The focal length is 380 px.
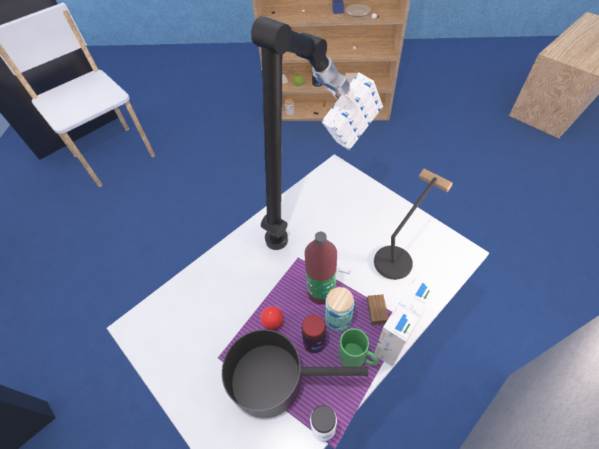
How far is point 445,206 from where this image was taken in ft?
7.15

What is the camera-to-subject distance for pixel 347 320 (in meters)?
1.06

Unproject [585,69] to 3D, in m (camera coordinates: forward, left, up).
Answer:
(2.131, -1.599, 0.869)

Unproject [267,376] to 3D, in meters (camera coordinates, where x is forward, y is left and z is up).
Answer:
(1.053, 0.088, -0.421)

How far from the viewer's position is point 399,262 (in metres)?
1.23

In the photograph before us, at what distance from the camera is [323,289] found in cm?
109.4

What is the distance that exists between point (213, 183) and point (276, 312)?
4.750 ft

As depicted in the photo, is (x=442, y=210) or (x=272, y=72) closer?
(x=272, y=72)

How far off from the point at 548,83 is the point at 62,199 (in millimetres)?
3057

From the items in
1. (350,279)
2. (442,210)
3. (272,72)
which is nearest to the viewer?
(272,72)

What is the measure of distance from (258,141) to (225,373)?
6.101 ft

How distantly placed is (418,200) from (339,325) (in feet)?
1.37

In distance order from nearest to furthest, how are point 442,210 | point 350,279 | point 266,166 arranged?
point 266,166, point 350,279, point 442,210

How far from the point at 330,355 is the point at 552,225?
5.447 ft

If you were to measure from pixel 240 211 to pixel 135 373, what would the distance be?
0.99 metres

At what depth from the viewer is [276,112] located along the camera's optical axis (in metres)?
0.92

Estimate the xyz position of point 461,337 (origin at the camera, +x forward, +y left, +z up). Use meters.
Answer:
(1.738, -0.740, -0.514)

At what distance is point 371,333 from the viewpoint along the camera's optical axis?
1.11m

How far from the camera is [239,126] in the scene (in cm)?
268.5

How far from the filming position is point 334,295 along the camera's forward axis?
1032mm

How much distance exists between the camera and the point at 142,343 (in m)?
1.13
